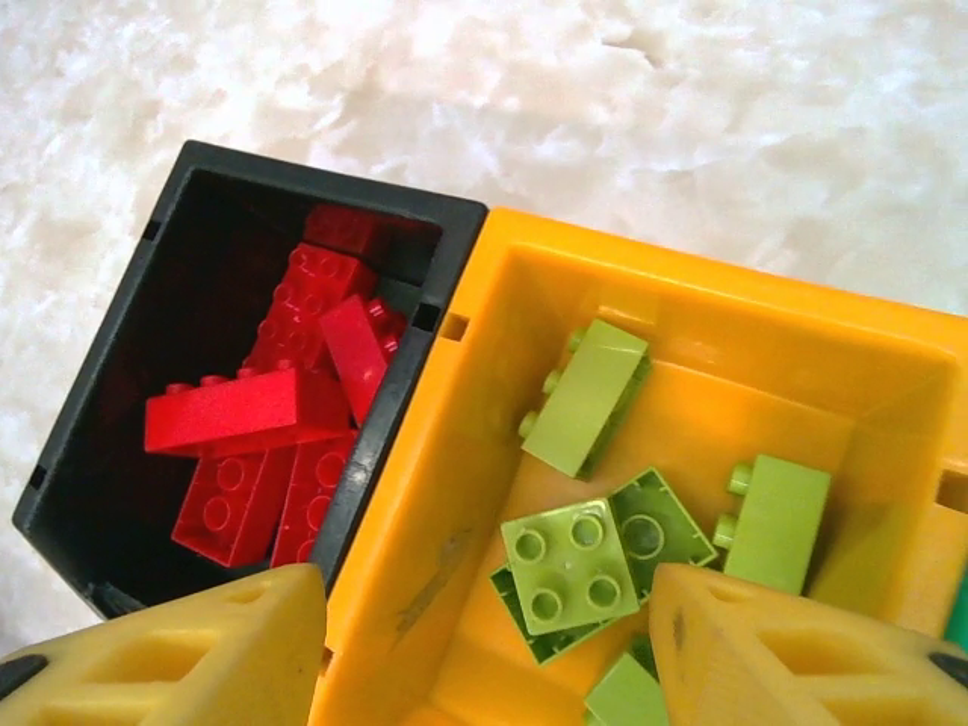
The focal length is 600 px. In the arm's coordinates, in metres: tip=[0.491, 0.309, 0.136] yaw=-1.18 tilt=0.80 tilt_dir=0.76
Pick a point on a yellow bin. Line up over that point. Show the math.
Yellow bin: at (454, 499)
Going straight down, the gripper lands at: (584, 570)
Offset right in the picture: about -0.035 m
Offset up in the picture: about 0.020 m
Picture right, in the arm's axes = (cos(yaw), sin(yaw)) = (cos(-1.18), sin(-1.18)) = (0.381, -0.925)
Picture up, in the arm's axes = (-sin(yaw), cos(yaw)) = (0.925, 0.381)
Move = offset right * picture right + offset up * picture up = -0.035 * (0.381, -0.925) + 0.020 * (0.925, 0.381) = (0.005, 0.040) m
Goal = tip + move = (0.491, 0.309) + (0.005, 0.040) = (0.496, 0.349) m
Distance to move = sqrt(0.005^2 + 0.040^2) = 0.040 m
Already lined up (within 0.02 m)? 0.040 >= 0.02, so no
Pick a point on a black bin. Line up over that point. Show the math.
Black bin: at (333, 179)
Going straight down, the gripper lands at: (584, 570)
Offset right in the picture: about -0.063 m
Offset up in the picture: about 0.113 m
Picture right, in the arm's axes = (cos(yaw), sin(yaw)) = (cos(-1.18), sin(-1.18)) = (0.381, -0.925)
Picture up, in the arm's axes = (-sin(yaw), cos(yaw)) = (0.925, 0.381)
Move = offset right * picture right + offset up * picture up = -0.063 * (0.381, -0.925) + 0.113 * (0.925, 0.381) = (0.081, 0.101) m
Goal = tip + move = (0.491, 0.309) + (0.081, 0.101) = (0.572, 0.410) m
Distance to move = sqrt(0.081^2 + 0.101^2) = 0.129 m
Already lined up (within 0.02 m)? 0.129 >= 0.02, so no
